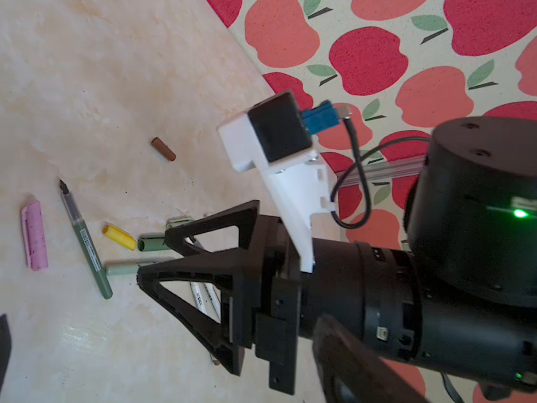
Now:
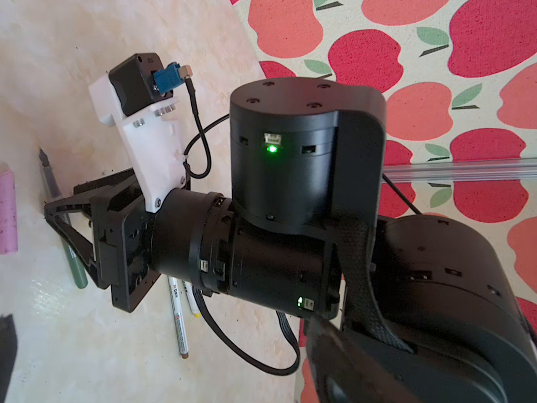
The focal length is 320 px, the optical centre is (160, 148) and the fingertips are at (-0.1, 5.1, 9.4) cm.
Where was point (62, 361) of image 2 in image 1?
[96, 365]
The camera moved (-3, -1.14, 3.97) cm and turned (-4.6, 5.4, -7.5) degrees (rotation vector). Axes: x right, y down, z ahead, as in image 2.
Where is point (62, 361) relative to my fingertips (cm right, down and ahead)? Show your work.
Match in image 1: (96, 365)
Lens distortion: small
Corrected for the turn = (96, 365) rotated by (4.6, -5.4, 7.5) degrees = (42, 323)
Shift in y = 323 - 361 = -38 px
Pixels from centre = 323 - 148 = 175 px
Depth = (focal length * move down - pixels from centre * move ahead) / shift = (320 * (-1.14) - 175 * 3.97) / (-38) = (-364.8 - 694.75) / (-38) = -1059.55 / (-38) = 27.9 cm
Right of the camera ~ -8.5 cm
Down from the camera ~ 17.4 cm
From the fingertips = (right, down, depth) - fingertips = (-8.5, 17.4, 27.9) - (-0.1, 5.1, 9.4) = (-8.4, 12.3, 18.5) cm
Between the fingers? no
